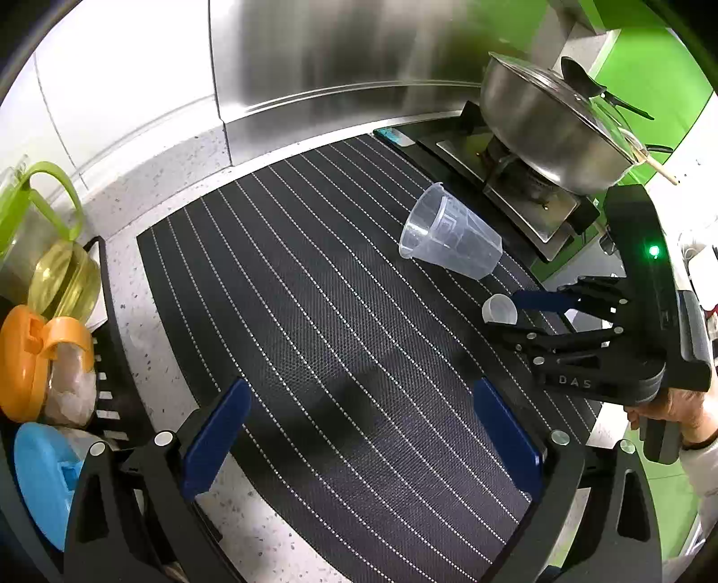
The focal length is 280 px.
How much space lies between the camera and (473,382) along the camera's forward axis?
0.20 meters

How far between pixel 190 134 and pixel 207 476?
281mm

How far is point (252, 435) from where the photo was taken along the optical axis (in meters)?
0.16

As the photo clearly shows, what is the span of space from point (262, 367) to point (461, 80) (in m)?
0.54

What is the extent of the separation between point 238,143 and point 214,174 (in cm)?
4.4

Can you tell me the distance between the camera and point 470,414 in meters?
0.18

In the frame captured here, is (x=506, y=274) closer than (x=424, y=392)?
No

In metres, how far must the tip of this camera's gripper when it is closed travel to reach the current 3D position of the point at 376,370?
0.06

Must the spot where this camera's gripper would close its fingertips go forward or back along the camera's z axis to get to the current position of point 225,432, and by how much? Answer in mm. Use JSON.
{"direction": "back", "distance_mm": 47}

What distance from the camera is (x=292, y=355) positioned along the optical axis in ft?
0.60

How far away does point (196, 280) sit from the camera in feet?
0.64

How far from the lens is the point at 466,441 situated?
174 millimetres

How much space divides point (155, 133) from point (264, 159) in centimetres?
13.0

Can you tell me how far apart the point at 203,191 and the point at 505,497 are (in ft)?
1.30

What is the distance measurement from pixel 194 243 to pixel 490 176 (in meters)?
0.30

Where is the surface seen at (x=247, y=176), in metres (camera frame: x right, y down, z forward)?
(-0.120, -0.134, 0.252)

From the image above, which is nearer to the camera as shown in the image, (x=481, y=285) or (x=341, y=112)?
(x=481, y=285)

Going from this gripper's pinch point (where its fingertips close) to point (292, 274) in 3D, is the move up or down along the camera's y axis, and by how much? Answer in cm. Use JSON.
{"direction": "up", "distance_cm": 5.8}

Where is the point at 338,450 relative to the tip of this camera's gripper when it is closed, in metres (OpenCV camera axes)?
(-0.014, 0.060, 0.031)

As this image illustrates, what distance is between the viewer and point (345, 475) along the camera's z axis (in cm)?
15.5

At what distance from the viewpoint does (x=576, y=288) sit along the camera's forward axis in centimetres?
17.6

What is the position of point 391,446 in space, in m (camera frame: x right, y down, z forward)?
(0.020, 0.096, 0.167)

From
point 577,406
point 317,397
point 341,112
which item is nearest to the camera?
point 317,397

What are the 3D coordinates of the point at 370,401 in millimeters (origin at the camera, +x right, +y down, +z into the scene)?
(6, 65, 179)

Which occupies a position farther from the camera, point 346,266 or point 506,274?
point 506,274

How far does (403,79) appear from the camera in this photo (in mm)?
293

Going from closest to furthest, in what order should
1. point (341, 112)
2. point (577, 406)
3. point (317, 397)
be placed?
point (317, 397), point (577, 406), point (341, 112)
